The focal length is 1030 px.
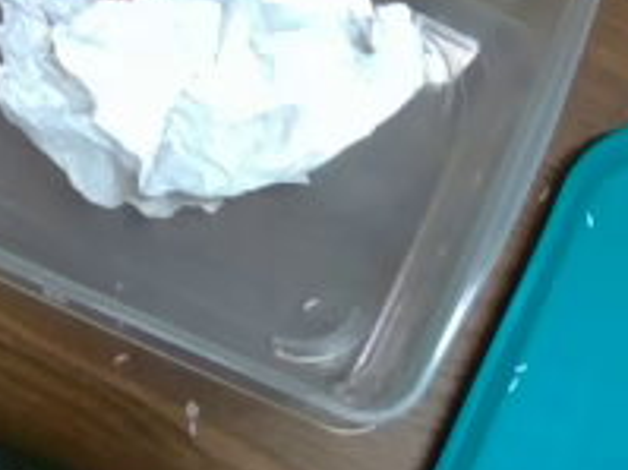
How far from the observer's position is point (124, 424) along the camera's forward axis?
417 millimetres

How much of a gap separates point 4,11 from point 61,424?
0.546 ft

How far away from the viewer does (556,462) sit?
42.5 centimetres

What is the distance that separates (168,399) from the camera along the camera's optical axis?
42.0 cm

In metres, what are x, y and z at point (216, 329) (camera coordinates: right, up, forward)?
(-0.041, -0.039, 0.420)

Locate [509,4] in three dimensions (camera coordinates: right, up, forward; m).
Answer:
(0.077, 0.091, 0.428)

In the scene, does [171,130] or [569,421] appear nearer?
[171,130]

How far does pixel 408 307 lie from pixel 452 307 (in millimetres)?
92

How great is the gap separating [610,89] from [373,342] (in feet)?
0.491

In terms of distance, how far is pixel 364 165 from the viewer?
43.7cm

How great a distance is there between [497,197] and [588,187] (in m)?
0.112

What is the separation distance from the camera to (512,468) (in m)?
0.423

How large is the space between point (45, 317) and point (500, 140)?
20.3cm

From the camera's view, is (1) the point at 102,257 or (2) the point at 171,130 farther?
(1) the point at 102,257

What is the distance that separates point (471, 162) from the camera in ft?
1.444

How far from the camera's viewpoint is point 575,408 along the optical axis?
0.429 m

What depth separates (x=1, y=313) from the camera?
42.0 cm

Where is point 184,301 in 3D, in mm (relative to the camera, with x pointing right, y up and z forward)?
(-54, -28, 421)

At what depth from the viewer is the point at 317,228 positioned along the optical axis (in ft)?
1.415

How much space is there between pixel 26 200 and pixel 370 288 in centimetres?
14.8
